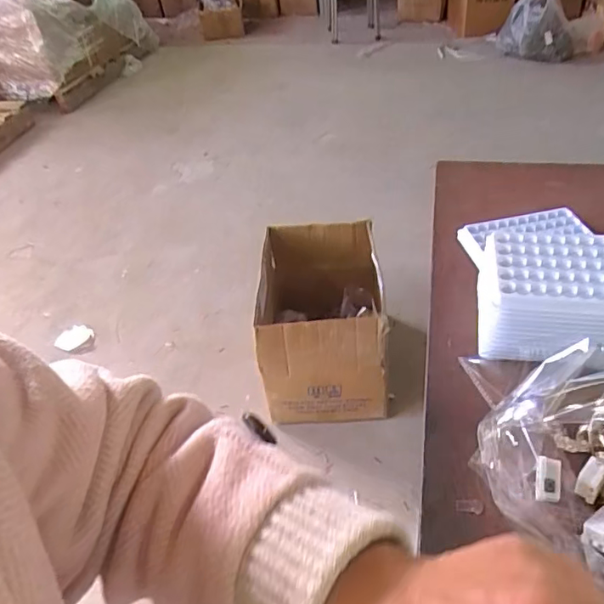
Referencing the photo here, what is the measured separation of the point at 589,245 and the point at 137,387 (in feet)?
1.212

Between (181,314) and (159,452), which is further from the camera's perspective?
(181,314)

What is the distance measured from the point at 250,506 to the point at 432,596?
0.095 metres

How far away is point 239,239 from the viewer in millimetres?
1824

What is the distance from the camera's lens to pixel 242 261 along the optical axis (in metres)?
1.674

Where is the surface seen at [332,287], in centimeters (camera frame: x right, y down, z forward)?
(8.4, -3.9, 146.3)

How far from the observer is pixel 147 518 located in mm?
304

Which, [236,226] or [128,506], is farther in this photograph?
[236,226]

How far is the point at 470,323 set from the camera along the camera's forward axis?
492mm

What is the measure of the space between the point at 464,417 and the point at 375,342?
65.0 cm

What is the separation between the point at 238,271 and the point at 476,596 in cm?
146.8

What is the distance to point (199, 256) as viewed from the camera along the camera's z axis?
182.3 cm

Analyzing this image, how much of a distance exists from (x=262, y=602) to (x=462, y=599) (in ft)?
0.286

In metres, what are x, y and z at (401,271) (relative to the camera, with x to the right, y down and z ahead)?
(0.357, -0.110, 1.940)

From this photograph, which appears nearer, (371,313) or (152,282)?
(371,313)

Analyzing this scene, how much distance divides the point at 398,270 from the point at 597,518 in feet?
5.398

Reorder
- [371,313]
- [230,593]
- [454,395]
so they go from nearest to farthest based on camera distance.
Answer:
[230,593] < [454,395] < [371,313]

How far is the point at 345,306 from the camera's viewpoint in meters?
1.189

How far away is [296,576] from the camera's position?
23.4 centimetres

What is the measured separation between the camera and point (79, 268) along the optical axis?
6.135ft

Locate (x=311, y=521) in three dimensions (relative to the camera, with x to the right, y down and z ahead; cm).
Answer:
(0.5, 10.0, 25.4)

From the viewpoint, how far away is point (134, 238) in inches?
78.40

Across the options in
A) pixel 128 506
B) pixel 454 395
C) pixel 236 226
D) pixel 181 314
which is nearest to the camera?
pixel 128 506
